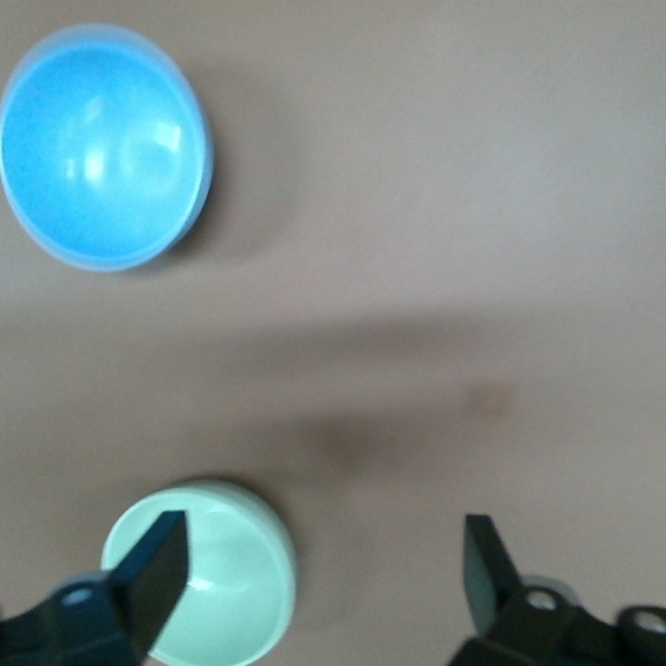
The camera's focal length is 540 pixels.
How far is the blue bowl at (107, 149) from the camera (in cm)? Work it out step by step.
Actual size ≈ 12.8 cm
Opposite edges: (7, 197), (194, 96)
Apparent size = √((194 - 7)² + (197 - 96)²) = 213 px
Depth = focal length · actual size / apparent size = 540 · 12.8 / 213 = 32.5 cm
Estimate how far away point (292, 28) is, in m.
0.35
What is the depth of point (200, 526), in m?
0.38
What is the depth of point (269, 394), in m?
0.39
